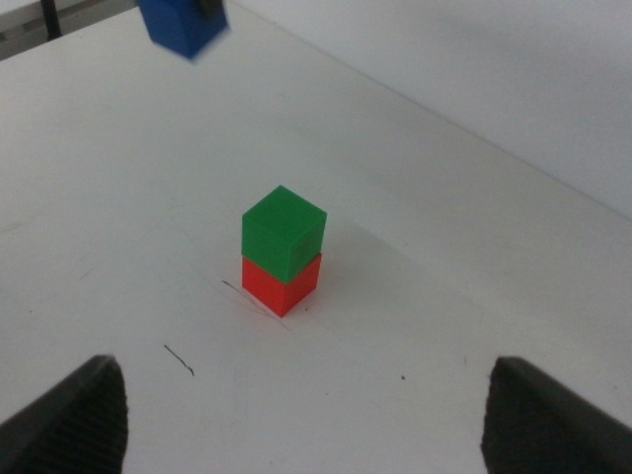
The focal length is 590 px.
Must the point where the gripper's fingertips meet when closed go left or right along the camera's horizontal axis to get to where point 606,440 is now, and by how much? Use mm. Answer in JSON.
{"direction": "right", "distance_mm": 43}

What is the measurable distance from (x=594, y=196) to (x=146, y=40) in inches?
23.72

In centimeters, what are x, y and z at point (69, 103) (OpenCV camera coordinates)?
(-29.7, -16.1, 69.8)

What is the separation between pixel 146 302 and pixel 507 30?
47.3cm

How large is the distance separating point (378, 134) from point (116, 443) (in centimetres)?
65.2

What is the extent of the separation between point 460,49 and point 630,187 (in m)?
0.24

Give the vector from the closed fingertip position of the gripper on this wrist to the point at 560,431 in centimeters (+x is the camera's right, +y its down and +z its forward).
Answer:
(3.9, -0.3, -2.4)

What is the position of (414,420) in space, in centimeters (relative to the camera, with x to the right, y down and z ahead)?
(7.8, 14.6, 48.3)

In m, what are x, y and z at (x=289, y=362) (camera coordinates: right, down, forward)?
(-0.023, 0.106, 0.502)

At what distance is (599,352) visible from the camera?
553 millimetres

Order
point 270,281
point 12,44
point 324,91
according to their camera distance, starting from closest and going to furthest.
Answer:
point 270,281
point 324,91
point 12,44

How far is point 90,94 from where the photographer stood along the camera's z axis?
71.5cm

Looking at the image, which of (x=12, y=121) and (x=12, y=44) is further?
(x=12, y=44)

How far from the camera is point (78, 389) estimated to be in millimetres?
94

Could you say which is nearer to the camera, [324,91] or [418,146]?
[418,146]

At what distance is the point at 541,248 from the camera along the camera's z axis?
2.074 ft

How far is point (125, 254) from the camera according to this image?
0.56 m

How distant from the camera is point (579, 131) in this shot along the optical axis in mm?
670

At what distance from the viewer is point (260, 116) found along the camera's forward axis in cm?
72.6

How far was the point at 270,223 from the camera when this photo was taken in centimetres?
46.8

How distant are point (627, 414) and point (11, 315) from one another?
1.721ft

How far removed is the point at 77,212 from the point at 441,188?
0.39m

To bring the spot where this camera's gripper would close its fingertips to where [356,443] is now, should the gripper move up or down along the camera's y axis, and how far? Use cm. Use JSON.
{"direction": "down", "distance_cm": 12.6}

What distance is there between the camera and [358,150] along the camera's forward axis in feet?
2.31

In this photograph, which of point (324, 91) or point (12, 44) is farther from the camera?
point (12, 44)

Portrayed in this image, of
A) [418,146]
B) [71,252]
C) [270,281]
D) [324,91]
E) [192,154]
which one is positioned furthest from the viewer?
[324,91]

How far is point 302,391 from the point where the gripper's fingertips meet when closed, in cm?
37.8
